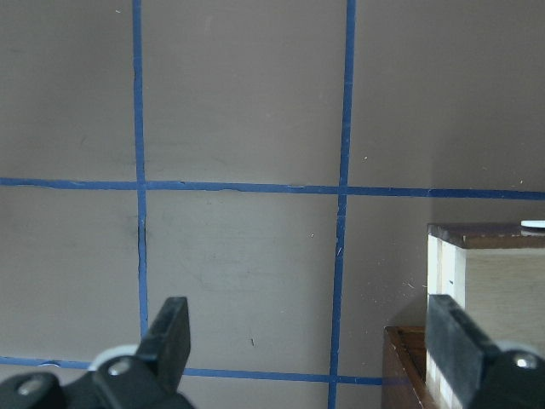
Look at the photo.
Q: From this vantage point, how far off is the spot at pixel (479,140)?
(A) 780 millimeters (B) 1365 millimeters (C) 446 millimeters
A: C
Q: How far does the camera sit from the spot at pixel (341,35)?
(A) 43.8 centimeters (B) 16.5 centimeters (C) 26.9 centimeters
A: A
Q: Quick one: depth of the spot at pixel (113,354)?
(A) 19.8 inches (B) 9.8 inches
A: A
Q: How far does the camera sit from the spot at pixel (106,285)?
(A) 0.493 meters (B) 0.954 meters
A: A
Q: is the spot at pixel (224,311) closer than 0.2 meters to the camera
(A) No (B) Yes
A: A
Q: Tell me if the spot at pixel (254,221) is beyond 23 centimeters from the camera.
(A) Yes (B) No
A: A
